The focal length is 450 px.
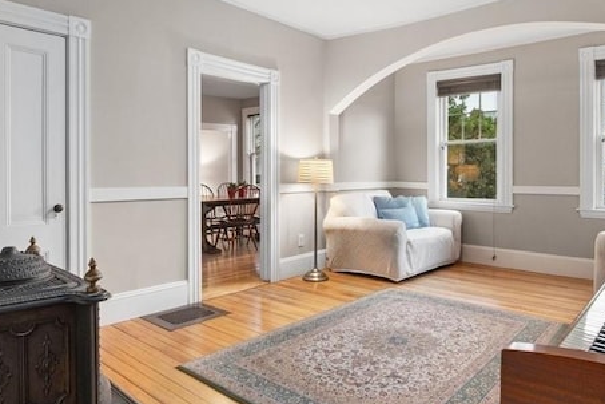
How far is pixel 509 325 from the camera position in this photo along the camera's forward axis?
3241mm

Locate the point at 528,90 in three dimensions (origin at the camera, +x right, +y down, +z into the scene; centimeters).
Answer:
(259, -128, 502)

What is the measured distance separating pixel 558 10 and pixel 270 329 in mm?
3378

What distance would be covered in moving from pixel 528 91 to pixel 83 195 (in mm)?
4655

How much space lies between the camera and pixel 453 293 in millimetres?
4147

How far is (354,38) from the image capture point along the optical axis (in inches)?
192

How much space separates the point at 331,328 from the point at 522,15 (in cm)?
302

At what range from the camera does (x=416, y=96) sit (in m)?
6.04

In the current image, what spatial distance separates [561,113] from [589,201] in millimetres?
1000

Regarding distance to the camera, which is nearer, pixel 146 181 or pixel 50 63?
pixel 50 63

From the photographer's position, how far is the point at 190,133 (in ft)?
12.6

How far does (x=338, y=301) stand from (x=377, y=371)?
1.42 meters

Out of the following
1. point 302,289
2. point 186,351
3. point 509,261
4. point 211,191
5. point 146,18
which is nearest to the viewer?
point 186,351

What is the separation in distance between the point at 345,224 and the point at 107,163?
2.53 meters

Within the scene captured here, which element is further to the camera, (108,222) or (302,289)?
(302,289)

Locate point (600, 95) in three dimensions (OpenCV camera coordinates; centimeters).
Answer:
(315, -112, 460)

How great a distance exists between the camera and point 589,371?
0.93 metres

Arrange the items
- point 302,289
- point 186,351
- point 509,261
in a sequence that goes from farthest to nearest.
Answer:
point 509,261 > point 302,289 > point 186,351

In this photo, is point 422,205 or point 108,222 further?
point 422,205

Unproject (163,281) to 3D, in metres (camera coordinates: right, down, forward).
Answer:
(-1.12, 0.64, 3.73)

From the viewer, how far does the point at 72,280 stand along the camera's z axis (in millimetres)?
780

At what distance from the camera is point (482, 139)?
548cm

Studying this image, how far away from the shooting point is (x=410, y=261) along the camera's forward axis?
4.67 meters
